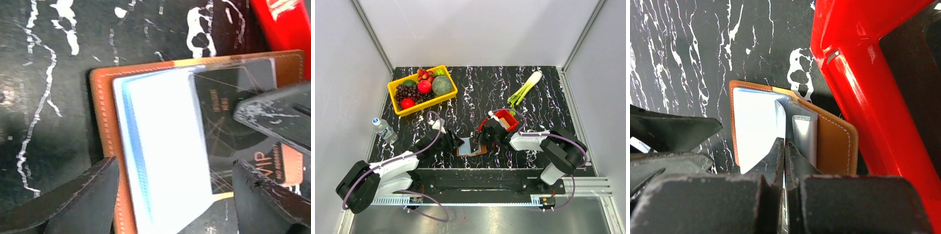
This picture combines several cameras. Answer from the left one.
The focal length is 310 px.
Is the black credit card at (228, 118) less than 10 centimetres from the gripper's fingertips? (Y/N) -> Y.
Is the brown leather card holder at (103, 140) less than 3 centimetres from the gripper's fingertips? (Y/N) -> N.
